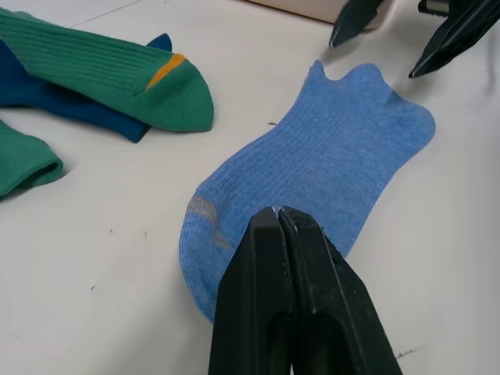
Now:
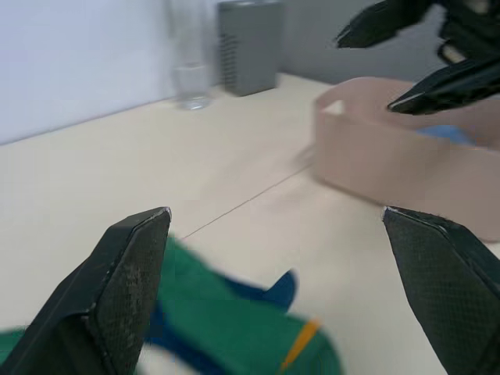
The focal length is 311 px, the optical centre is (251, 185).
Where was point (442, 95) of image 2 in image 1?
moved
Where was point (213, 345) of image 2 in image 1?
[78, 81]
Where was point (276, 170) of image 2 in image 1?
out of view
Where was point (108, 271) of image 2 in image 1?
on the gripper
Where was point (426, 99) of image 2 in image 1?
moved
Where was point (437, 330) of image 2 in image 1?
on the gripper
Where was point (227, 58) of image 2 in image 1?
out of view
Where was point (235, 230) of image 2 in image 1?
[114, 27]
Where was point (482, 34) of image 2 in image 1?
out of view
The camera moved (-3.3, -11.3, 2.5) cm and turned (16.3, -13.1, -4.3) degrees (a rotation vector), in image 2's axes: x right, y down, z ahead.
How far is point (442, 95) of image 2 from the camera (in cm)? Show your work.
In image 1: it moved, so can't triangulate
Depth by eye ≈ 16.4 cm
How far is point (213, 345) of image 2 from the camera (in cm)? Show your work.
In image 1: (78, 81)
Lens distortion: small
Corrected for the turn = (78, 81) rotated by (-16.3, 13.1, 4.3) degrees = (172, 170)
Shift in y = 170 - 345 = -175 px
Pixels from centre = 170 - 185 = -15 px
Depth = (focal length × move down - pixels from centre × move ahead) / shift = (311 × (-11.3) - (-15) × 2.5) / (-175) = (-3514.3 - (-37.5)) / (-175) = -3476.8 / (-175) = 19.9 cm
